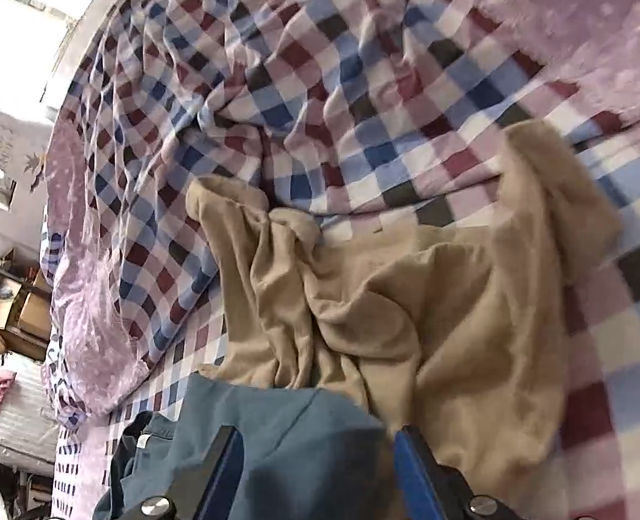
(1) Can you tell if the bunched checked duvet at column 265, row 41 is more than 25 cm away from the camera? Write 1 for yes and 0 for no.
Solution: 1
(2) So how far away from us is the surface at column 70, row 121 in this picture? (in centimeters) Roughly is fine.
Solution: 55 cm.
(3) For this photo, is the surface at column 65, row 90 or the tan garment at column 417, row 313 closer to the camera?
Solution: The tan garment at column 417, row 313.
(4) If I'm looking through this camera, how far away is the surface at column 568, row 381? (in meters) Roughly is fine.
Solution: 0.12 m.
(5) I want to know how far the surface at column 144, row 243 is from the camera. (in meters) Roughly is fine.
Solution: 0.39 m.
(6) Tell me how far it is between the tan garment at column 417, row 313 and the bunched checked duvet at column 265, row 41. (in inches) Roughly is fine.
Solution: 12 in.
